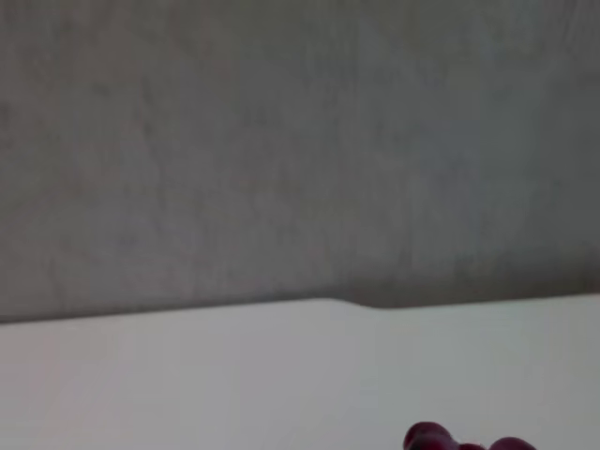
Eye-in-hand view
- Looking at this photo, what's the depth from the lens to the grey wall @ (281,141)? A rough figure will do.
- 17 inches
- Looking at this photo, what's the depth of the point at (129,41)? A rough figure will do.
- 16 inches
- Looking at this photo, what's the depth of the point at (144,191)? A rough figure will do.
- 18 inches
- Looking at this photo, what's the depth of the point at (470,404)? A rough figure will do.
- 15 inches
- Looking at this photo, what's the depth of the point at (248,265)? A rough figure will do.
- 19 inches
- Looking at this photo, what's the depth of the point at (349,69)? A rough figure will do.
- 17 inches
